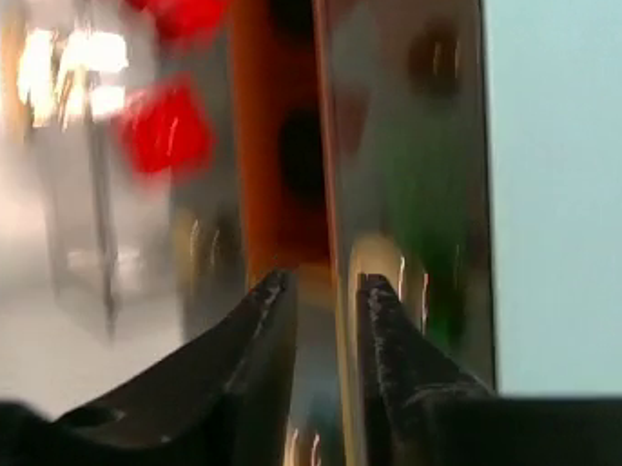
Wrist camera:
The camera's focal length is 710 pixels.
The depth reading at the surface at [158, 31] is 286mm.
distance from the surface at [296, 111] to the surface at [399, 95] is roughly 113mm
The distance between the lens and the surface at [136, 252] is 387mm.
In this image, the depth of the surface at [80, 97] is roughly 232mm.
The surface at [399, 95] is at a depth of 225mm.
